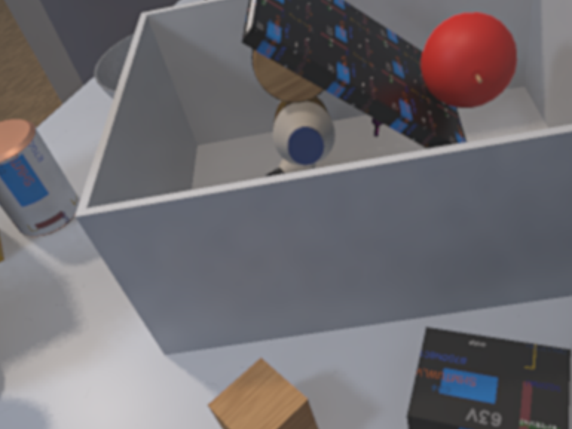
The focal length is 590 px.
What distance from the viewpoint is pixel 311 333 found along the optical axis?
494mm

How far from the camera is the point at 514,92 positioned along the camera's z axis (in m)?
0.67

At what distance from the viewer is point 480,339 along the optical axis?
42.5 cm

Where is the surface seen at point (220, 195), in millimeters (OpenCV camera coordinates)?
(-42, -12, 385)

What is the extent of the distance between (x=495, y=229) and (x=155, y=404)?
0.979ft

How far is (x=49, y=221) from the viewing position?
0.65m

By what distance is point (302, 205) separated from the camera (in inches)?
15.47

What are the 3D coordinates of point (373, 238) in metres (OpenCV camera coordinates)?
(0.062, 0.017, 0.416)

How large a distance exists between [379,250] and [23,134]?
1.293ft

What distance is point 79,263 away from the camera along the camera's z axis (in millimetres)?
617

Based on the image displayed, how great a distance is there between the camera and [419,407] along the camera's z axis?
15.66 inches

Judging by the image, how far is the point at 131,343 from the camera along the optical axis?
0.53 metres

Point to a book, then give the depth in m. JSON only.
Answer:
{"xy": [345, 54], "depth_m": 0.451}
